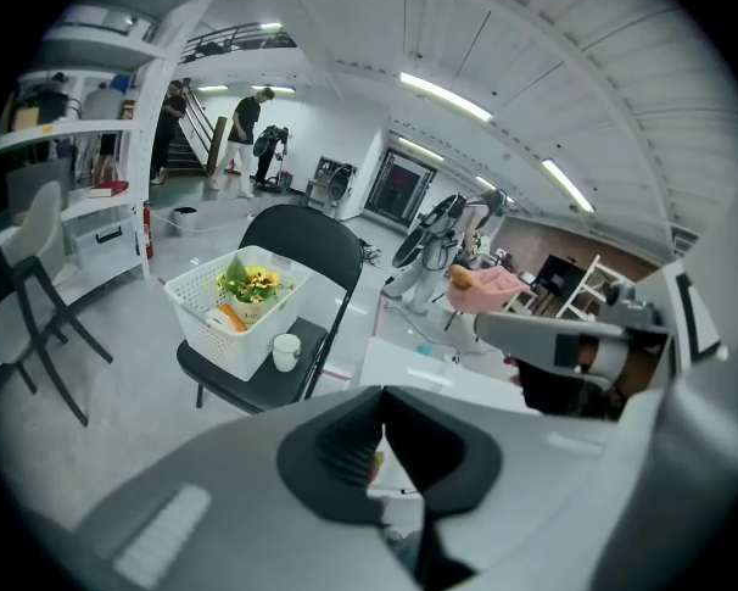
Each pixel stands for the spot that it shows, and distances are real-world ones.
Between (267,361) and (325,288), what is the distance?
126.6cm

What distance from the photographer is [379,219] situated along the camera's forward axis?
602.9 cm

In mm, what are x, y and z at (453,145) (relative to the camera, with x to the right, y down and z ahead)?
(1991, -3632, 3417)

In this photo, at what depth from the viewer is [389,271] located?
2.718m

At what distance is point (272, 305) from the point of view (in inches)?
21.89

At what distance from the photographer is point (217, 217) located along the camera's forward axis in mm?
1862

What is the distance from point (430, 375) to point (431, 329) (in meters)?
1.201

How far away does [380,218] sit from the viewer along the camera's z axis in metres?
6.026

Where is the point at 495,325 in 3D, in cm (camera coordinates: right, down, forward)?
(8.9, 2.2, 11.3)

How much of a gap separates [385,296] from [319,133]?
3995 mm

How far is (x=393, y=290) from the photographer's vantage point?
199.1cm

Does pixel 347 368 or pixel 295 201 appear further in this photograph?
pixel 295 201

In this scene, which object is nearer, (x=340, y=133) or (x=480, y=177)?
(x=340, y=133)

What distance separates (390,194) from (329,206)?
3.236m

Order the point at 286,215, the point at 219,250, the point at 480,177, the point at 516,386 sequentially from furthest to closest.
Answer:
the point at 480,177 → the point at 219,250 → the point at 516,386 → the point at 286,215

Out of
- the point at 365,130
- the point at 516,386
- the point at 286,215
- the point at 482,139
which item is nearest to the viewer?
the point at 286,215

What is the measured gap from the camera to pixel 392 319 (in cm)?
168.8

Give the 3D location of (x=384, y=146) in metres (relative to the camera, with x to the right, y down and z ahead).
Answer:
(0.388, -4.288, 4.417)

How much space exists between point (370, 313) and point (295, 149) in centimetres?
428.6

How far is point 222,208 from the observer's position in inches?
74.80

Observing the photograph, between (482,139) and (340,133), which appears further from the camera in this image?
(340,133)

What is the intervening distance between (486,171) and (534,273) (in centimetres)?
291.2

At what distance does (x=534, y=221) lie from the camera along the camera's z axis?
3.925m
